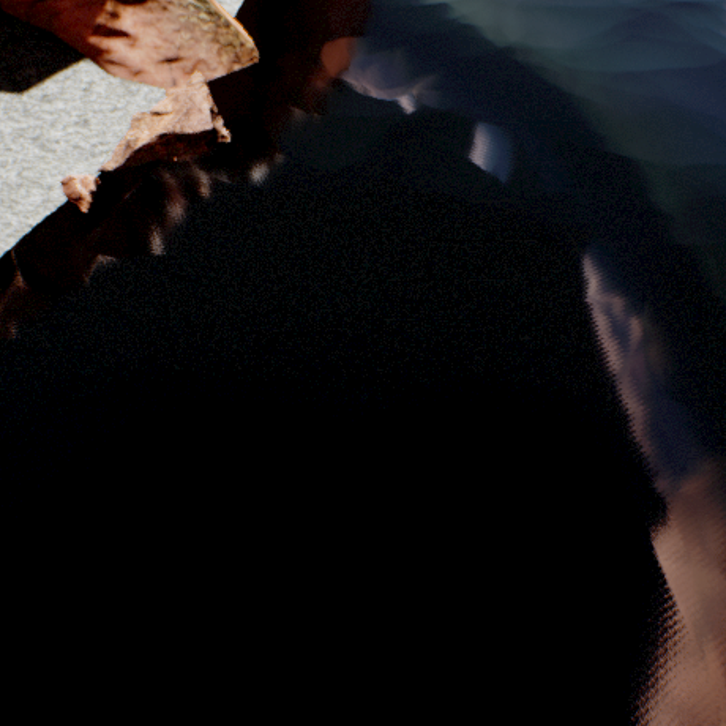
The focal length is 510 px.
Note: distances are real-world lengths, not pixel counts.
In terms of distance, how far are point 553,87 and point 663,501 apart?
422 inches

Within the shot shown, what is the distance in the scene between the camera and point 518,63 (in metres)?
13.1

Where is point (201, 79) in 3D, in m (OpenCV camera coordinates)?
(-3.78, -6.75, 11.79)

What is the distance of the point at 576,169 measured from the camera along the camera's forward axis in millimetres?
11064

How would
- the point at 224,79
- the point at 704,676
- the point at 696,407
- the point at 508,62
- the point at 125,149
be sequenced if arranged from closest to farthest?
1. the point at 704,676
2. the point at 696,407
3. the point at 125,149
4. the point at 224,79
5. the point at 508,62

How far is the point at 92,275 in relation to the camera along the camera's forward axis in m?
9.17

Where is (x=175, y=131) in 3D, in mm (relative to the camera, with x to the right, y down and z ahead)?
(-3873, -4893, 10551)

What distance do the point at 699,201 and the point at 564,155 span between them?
316 cm

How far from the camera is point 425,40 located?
1343 centimetres

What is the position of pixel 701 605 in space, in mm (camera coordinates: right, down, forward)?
(4609, 3248, 6784)

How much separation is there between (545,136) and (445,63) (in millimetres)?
3595

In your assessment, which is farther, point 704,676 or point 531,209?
point 531,209

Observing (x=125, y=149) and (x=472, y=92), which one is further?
(x=472, y=92)

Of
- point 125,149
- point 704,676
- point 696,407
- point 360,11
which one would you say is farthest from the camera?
point 360,11

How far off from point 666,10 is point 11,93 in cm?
1859

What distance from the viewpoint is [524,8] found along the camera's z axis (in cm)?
1466

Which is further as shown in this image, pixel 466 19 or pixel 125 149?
pixel 466 19

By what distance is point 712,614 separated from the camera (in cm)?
673

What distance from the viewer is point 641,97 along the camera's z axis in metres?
12.6

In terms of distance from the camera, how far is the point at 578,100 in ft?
40.6

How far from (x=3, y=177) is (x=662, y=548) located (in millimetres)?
12941

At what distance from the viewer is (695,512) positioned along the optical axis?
7376 mm

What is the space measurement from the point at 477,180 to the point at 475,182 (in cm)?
7
